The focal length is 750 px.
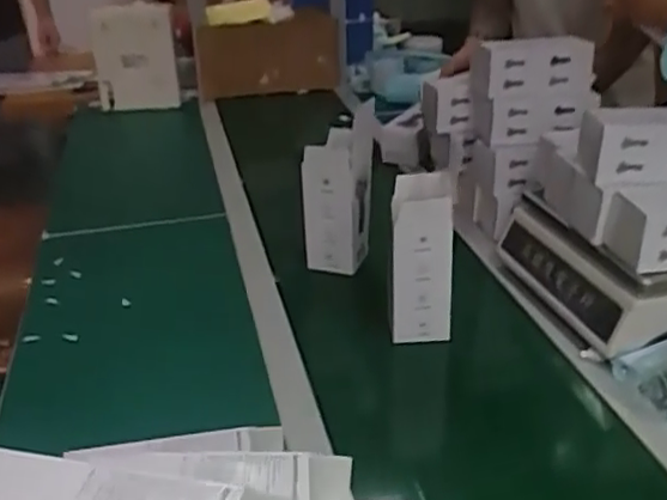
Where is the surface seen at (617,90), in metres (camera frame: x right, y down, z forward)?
(0.587, -0.331, 1.543)

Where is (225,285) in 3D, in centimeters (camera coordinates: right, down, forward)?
(-14.9, 4.9, 103.8)

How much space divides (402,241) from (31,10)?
1826 mm

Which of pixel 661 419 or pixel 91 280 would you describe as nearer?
pixel 661 419

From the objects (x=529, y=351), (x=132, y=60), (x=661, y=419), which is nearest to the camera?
(x=661, y=419)

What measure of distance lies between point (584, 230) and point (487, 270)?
0.190 metres

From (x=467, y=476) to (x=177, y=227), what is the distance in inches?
22.49

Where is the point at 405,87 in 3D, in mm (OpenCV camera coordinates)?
(181, -409, 1887)

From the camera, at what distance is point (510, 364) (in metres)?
0.996

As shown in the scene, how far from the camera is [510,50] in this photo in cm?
115.4

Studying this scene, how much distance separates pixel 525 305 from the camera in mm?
1018

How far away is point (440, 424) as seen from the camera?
1074 mm

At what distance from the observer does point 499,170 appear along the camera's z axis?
119.3 centimetres

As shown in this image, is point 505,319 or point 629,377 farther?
point 505,319

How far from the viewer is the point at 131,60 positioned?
63.36 inches

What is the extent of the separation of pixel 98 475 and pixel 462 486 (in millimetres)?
782

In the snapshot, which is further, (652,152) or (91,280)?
(91,280)

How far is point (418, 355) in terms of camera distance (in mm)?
1069

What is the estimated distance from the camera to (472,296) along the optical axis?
1.118 metres

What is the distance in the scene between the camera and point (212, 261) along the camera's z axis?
105.1 cm

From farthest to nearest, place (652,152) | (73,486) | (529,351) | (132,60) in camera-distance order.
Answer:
(132,60) > (529,351) > (652,152) > (73,486)

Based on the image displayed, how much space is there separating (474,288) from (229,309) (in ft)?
1.192

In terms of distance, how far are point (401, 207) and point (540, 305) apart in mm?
246
